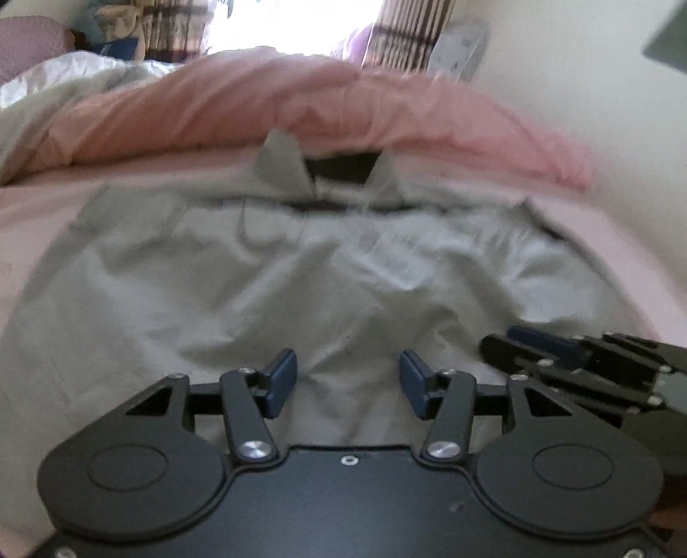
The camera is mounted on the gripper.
(1) What distance separates pixel (217, 247) from the camera? Answer in cm.
Solution: 22.4 centimeters
(2) Which is more close to camera, pixel (552, 400) or pixel (363, 420)?
Solution: pixel (552, 400)
(3) camera to pixel (586, 102) longer than camera to pixel (481, 115)?
Solution: yes
